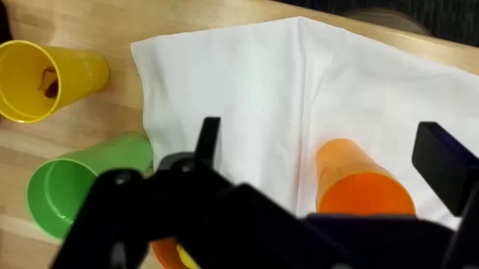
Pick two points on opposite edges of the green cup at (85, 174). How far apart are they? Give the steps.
Actual size ≈ 15.9 cm
Edges: (33, 217), (136, 133)
Size in pixels = √((136 - 33)² + (217 - 133)²) = 133 px
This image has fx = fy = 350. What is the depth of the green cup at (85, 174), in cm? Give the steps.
Depth = focal length × actual size / size in pixels = 350 × 15.9 / 133 = 41.8 cm
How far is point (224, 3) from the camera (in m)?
0.455
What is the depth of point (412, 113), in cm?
44.9
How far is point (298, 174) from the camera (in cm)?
47.0
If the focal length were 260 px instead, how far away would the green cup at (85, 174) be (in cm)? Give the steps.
Depth = focal length × actual size / size in pixels = 260 × 15.9 / 133 = 31.1 cm
